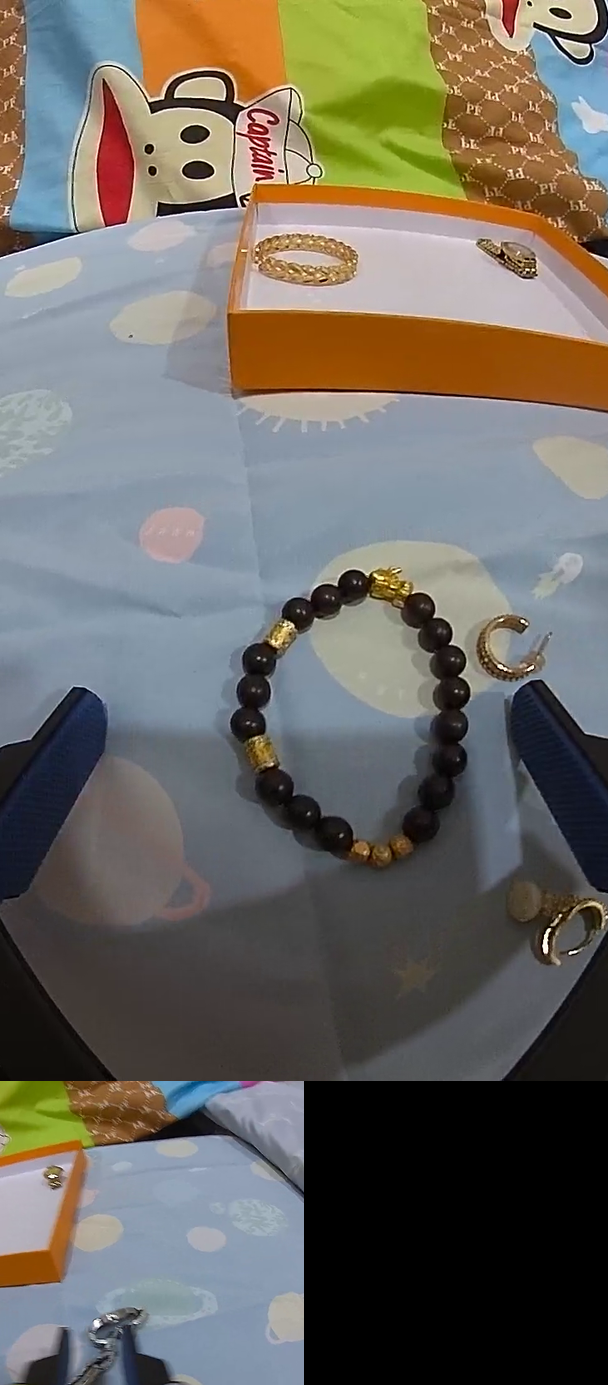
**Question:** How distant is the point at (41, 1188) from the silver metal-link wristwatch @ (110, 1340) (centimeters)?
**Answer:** 21.8

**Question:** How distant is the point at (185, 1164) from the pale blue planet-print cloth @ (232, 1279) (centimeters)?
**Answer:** 16.8

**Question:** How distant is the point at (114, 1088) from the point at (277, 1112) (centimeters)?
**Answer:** 24.9

